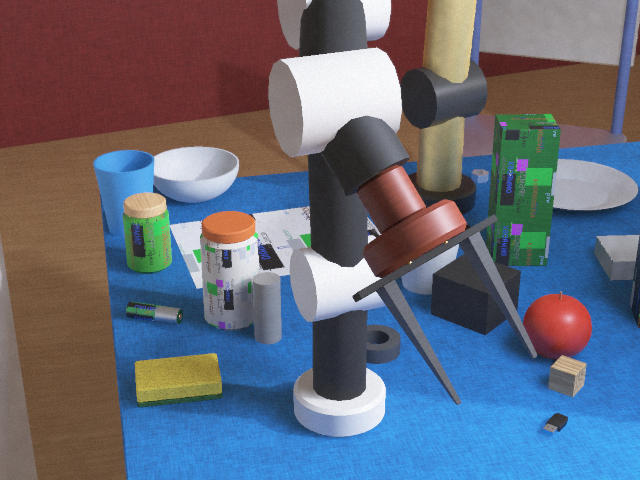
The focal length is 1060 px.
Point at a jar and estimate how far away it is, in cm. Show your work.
Pixel: (147, 233)
Edge pixels: (144, 193), (150, 273)
Apparent size = sqrt((150 - 144)^2 + (273 - 193)^2) = 80 px
Real size: about 11.2 cm
Distance from the camera = focal length * real size / apparent size = 1060 * 11.2 / 80 = 148.4 cm
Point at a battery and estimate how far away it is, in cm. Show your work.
Pixel: (154, 313)
Edge pixels: (126, 308), (182, 317)
Apparent size = sqrt((182 - 126)^2 + (317 - 308)^2) = 57 px
Real size: about 7.5 cm
Distance from the camera = focal length * real size / apparent size = 1060 * 7.5 / 57 = 139.5 cm
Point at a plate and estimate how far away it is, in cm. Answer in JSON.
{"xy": [591, 186], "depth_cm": 173.4}
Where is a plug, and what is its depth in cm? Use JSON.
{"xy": [555, 424], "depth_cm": 114.7}
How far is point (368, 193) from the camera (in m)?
0.829
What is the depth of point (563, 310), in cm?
124.0
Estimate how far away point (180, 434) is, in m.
1.146
